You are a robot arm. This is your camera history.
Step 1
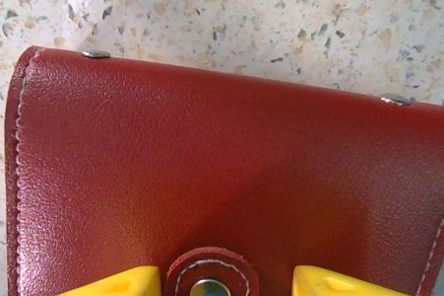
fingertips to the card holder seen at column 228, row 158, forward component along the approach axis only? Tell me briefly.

8 millimetres along the approach axis.

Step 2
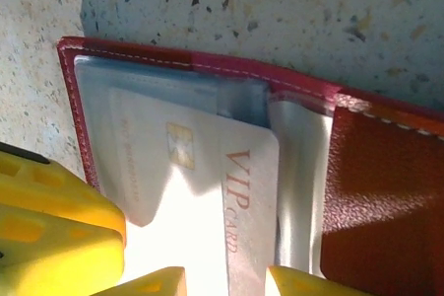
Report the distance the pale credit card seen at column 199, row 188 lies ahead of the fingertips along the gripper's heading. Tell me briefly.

15 millimetres along the approach axis.

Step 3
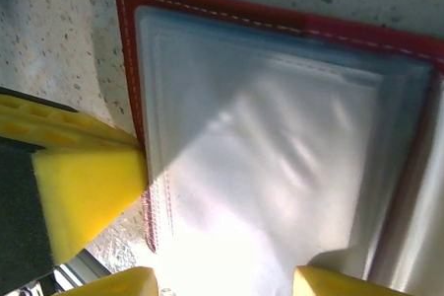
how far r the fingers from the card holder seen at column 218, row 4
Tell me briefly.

I estimate 66 millimetres.

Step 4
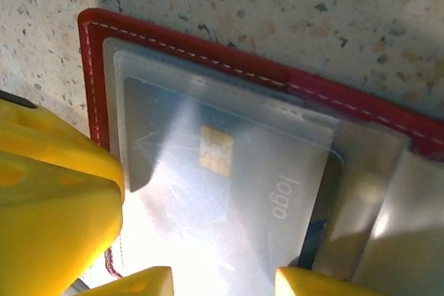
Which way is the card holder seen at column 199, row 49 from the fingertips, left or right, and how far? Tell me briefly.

Just about 6 millimetres to the left.

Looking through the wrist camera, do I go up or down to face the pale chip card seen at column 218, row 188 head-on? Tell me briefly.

Nudge it up.

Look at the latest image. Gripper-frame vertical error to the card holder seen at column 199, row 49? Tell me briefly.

Approximately 53 millimetres up.

